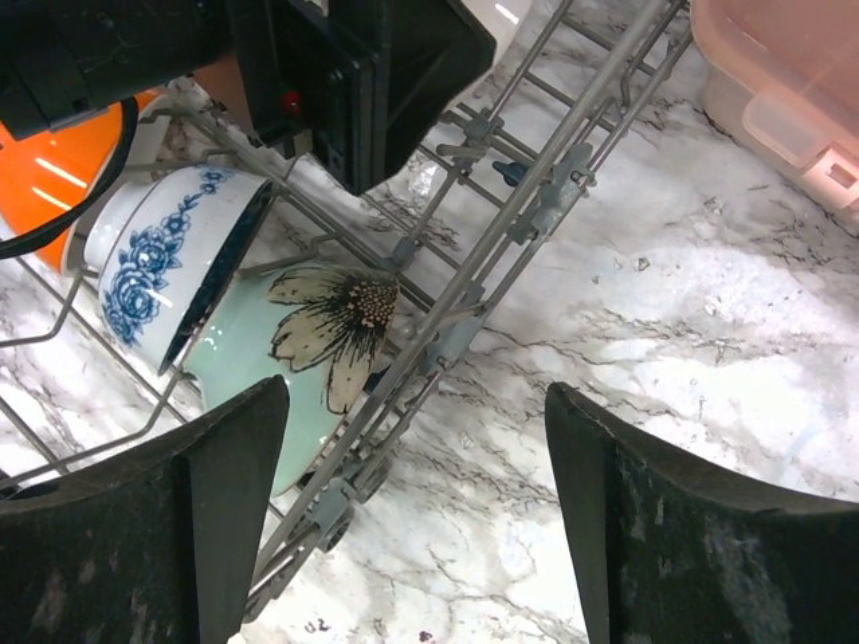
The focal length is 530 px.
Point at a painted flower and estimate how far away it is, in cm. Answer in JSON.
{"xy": [338, 325], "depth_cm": 21.2}
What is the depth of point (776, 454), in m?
0.27
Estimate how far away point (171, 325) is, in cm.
23.1
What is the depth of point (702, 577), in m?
0.06
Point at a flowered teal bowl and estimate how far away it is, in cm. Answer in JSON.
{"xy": [309, 322], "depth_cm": 21.1}
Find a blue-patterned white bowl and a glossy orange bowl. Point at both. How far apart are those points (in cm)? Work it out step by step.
Blue-patterned white bowl: pixel (168, 242), depth ≈ 22.7 cm
Glossy orange bowl: pixel (51, 168), depth ≈ 24.9 cm
Difference in the image plane ≈ 7.8 cm
Depth difference = 24.9 − 22.7 = 2.2 cm
Straight-line distance = √(difference in the image plane² + depth difference²) = √(7.8² + 2.2²) = 8.1 cm
